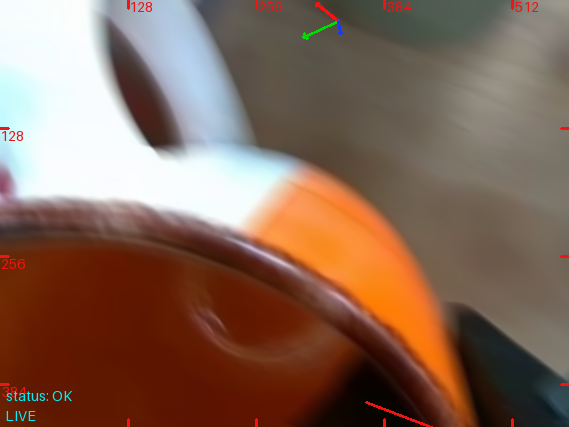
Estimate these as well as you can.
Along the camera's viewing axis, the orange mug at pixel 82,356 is 0.122 m out.
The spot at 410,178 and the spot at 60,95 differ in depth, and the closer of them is the spot at 60,95.
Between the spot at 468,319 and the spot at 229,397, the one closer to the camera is the spot at 468,319.
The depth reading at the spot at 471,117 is 0.167 m.
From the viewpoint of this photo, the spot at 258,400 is 0.129 m away.
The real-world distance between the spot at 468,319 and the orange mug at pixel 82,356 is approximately 0.080 m.
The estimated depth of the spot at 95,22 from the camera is 0.083 m.
